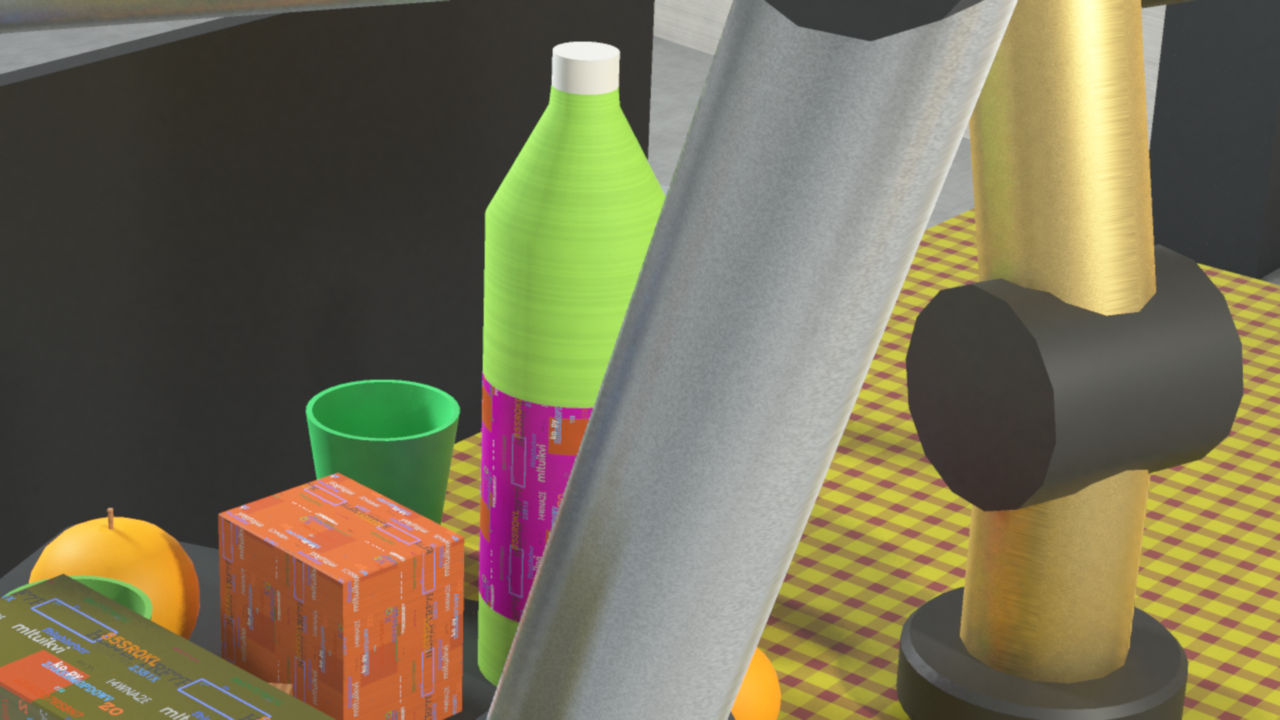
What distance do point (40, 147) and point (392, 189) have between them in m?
0.340

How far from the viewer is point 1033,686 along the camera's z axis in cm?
125.3

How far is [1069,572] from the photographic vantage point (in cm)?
123.6

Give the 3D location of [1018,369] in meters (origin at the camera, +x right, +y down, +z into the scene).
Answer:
(0.167, 0.004, 1.185)

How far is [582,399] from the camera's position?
4.031ft

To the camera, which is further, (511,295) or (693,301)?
(511,295)

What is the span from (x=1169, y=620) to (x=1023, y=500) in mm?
235

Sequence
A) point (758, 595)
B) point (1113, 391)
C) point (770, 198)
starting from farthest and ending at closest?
point (1113, 391) > point (758, 595) > point (770, 198)

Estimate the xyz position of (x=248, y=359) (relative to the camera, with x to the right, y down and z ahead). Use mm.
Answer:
(-274, 0, 1881)

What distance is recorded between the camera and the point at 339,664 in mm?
1214

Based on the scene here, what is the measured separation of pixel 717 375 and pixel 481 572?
1.828 feet

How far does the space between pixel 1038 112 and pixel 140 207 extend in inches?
30.14

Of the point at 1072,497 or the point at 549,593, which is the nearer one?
the point at 549,593

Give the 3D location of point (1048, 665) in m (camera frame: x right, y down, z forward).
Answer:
(0.190, 0.142, 1.255)

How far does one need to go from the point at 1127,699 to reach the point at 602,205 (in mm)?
334

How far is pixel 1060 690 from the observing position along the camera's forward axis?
1251 mm

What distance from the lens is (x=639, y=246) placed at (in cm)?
121.0

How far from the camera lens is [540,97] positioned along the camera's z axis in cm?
206.7

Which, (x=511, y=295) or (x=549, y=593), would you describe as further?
(x=511, y=295)

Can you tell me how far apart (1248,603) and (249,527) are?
533 mm

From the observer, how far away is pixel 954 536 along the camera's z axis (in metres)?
1.478

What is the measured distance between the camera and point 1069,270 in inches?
46.91

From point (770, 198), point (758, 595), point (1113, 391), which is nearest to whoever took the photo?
point (770, 198)
